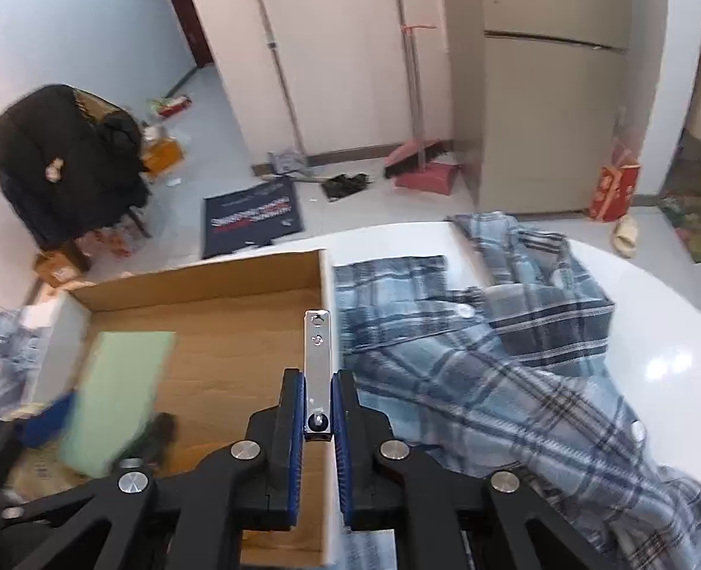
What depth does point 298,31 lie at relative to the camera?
1.141 meters

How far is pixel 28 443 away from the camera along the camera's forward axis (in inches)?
4.99

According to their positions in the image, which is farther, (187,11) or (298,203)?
(187,11)

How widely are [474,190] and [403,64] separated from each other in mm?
582

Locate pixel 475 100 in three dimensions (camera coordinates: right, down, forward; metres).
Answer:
(0.431, -0.606, 1.048)

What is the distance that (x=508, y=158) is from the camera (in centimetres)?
110.3

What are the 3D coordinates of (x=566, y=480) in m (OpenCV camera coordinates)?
(0.108, 0.094, 0.136)

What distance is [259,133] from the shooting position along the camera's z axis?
1522 mm

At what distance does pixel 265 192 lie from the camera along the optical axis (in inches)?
62.37

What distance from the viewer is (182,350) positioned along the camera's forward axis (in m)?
0.247

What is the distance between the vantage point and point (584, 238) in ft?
3.921

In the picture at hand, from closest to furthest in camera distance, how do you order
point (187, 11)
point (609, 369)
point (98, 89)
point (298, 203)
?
point (609, 369)
point (298, 203)
point (98, 89)
point (187, 11)

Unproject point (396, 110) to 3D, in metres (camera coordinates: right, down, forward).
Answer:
(0.214, -0.747, 1.432)

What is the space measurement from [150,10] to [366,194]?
3.197 metres

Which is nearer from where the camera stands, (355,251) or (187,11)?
(355,251)

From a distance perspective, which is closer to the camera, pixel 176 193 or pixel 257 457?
pixel 257 457

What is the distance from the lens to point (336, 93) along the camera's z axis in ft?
4.488

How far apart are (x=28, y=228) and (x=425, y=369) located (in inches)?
65.59

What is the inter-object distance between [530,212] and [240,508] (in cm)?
146.8

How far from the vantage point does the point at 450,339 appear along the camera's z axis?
8.55 inches

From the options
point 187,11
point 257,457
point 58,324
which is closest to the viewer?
point 257,457

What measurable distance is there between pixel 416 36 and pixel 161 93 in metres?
2.737

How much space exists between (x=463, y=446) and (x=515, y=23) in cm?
106.0
